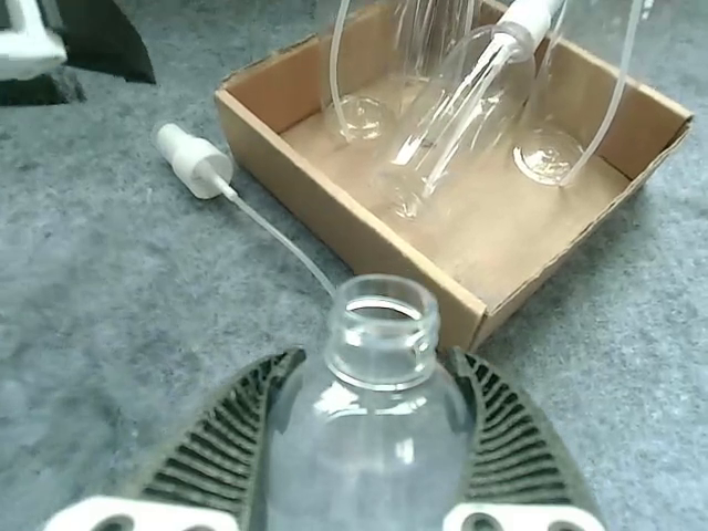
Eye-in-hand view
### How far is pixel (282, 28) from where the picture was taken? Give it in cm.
31.8 centimetres

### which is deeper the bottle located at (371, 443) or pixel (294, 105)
pixel (294, 105)

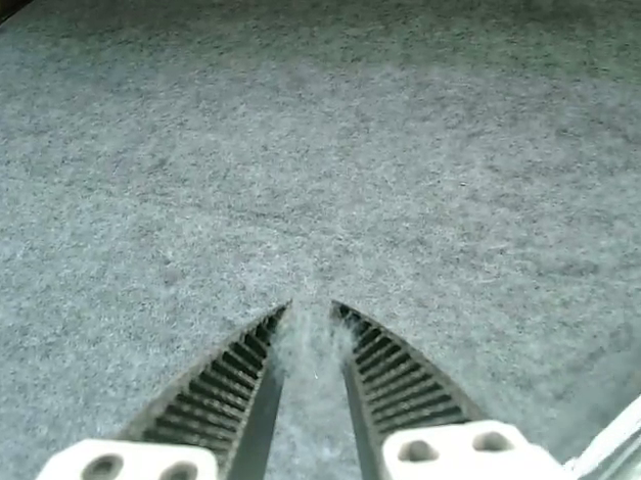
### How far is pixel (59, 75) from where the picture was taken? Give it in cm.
36.5 centimetres

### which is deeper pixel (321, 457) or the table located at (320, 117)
the table located at (320, 117)

